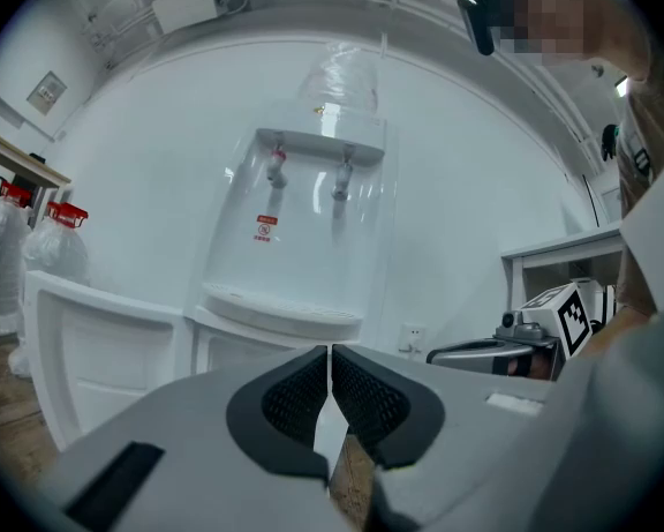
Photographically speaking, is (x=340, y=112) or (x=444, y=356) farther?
(x=340, y=112)

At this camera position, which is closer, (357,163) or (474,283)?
(357,163)

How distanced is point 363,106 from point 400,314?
63.9 centimetres

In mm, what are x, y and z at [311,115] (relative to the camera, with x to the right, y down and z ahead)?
(-39, -287, 266)

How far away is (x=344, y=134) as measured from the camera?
0.875ft

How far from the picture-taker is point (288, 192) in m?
0.283

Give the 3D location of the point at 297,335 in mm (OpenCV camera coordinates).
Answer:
(-44, 91, 219)

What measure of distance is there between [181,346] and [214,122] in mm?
840

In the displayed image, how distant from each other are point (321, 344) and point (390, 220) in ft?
0.689

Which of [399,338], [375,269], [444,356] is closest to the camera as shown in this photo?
[444,356]

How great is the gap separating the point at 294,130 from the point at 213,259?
0.853 feet

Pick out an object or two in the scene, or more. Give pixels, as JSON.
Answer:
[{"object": "white water dispenser", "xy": [300, 231]}]

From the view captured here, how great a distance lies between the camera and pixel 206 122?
0.520 m

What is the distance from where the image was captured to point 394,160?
0.906 ft

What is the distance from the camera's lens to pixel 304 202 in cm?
28.4

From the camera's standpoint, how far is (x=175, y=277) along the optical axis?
27.2 cm

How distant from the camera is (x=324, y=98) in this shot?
1.087ft

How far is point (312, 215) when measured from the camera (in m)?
0.283
